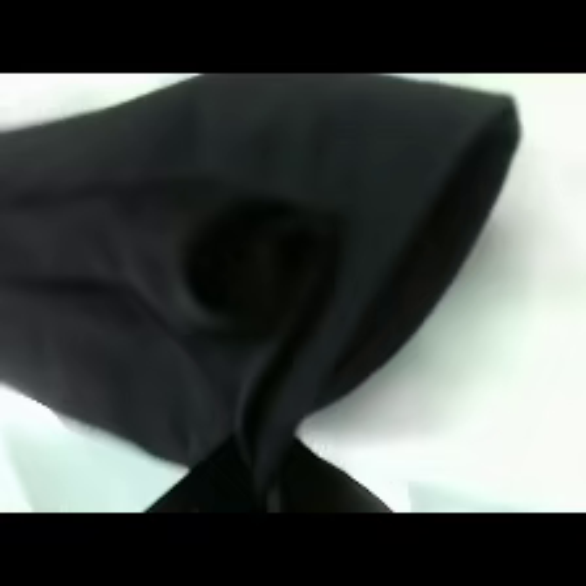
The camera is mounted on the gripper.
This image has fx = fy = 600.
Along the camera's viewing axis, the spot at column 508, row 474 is 195 mm out.
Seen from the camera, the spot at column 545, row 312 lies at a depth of 169 mm.
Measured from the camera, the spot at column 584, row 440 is 176 mm away.
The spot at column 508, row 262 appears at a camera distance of 171 mm.
